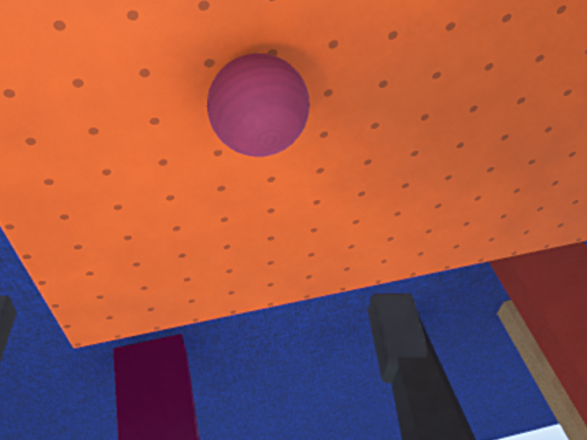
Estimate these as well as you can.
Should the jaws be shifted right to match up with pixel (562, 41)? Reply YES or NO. YES
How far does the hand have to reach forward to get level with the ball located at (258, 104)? roughly 5.3 in
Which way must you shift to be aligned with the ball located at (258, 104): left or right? right
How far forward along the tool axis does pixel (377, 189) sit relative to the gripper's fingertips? roughly 8.4 in
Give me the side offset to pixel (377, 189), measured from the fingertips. right by 4.4 in
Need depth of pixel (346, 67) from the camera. roughly 12.4 in
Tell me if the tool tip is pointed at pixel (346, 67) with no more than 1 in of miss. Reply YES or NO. NO
